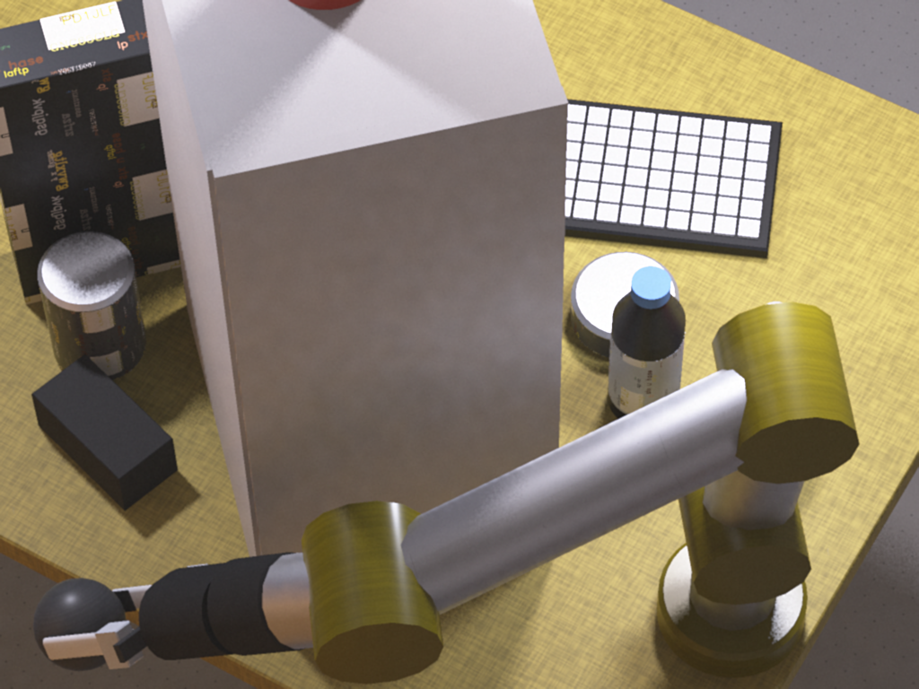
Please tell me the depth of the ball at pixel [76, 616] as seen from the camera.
2.37 meters.
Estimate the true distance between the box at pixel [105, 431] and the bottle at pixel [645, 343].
0.42 meters.
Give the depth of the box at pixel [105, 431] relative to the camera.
2.55 meters.
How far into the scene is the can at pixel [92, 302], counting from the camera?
2.54 meters.
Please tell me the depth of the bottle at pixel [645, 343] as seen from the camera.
2.50 meters.
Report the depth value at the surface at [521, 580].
2.53 meters.
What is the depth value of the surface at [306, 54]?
2.09 meters.
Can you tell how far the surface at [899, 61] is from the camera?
3.62 meters.
